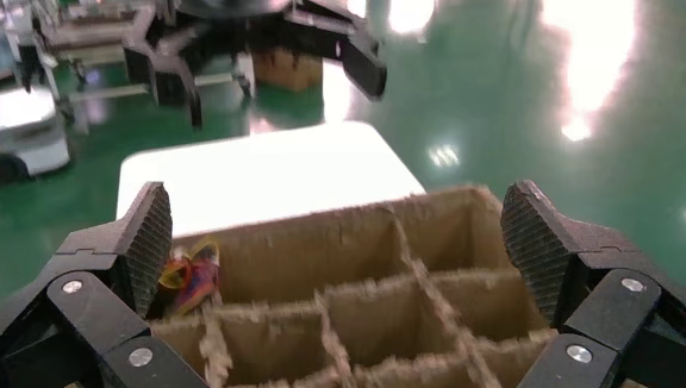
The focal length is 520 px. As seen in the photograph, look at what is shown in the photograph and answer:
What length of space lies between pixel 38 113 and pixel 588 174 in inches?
100.74

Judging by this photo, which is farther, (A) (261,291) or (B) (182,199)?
(B) (182,199)

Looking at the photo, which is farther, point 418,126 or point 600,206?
point 418,126

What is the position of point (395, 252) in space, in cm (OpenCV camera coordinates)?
(4.9, 5.6, 50.7)

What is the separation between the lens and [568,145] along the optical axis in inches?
105.42

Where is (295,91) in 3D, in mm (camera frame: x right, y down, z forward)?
(-300, -647, 3221)

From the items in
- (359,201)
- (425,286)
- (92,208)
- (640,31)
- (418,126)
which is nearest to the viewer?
(425,286)

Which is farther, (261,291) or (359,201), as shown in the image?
(359,201)

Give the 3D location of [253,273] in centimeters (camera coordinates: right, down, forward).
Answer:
(-8.6, 7.5, 49.1)

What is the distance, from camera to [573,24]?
420.9 cm

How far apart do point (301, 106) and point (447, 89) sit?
2.983ft

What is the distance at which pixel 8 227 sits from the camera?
2117 mm

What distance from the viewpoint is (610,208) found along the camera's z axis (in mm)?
2257

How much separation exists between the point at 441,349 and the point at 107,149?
2612 mm

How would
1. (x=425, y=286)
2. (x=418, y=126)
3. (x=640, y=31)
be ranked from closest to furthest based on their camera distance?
(x=425, y=286), (x=418, y=126), (x=640, y=31)

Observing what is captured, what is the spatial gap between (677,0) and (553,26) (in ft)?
4.732

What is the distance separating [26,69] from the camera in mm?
2116

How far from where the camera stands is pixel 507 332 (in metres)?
0.471

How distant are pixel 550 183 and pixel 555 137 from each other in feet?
1.511

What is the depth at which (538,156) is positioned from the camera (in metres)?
2.593

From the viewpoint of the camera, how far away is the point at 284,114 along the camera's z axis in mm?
2961

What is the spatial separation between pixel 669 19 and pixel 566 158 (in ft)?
8.528

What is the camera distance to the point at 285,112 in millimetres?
2979
